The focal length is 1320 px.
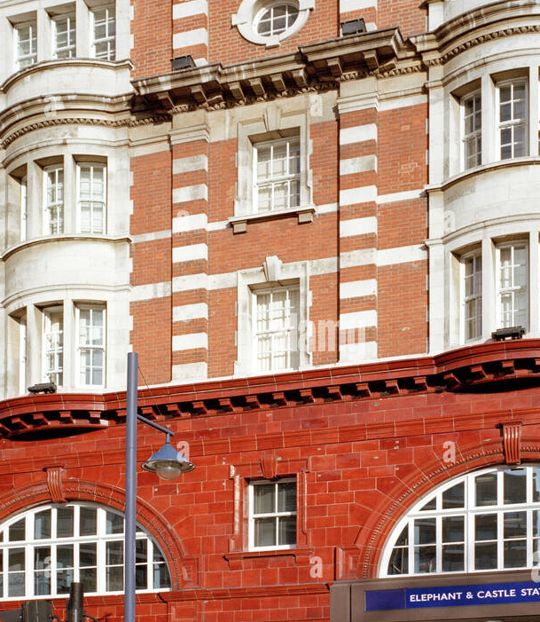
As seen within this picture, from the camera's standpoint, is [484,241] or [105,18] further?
[105,18]

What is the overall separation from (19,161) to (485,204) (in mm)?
10684

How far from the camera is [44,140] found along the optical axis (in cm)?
2919

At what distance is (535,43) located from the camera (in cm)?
2527

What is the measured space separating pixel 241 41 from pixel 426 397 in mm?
9059

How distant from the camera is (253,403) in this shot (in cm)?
2633

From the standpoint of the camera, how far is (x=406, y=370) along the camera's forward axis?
25.0 metres

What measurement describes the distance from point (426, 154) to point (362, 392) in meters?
4.94

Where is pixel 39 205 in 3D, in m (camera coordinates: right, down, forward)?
(-5.01, -2.29, 29.12)

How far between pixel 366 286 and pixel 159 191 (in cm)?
544

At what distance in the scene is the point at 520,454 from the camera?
23950mm

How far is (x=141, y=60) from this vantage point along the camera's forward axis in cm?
2963

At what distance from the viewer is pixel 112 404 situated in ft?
90.1

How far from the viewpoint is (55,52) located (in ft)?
101

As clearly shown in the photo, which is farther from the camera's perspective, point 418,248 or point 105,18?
point 105,18

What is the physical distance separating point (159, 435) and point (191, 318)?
2.50 meters

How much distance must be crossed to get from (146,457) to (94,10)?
34.9 ft

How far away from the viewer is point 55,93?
29.3 metres

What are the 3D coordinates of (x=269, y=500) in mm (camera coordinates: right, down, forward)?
(-19, 3798, 26310)

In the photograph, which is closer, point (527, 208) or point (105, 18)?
point (527, 208)

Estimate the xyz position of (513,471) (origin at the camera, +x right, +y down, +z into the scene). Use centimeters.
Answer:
(452, 297, 2425)
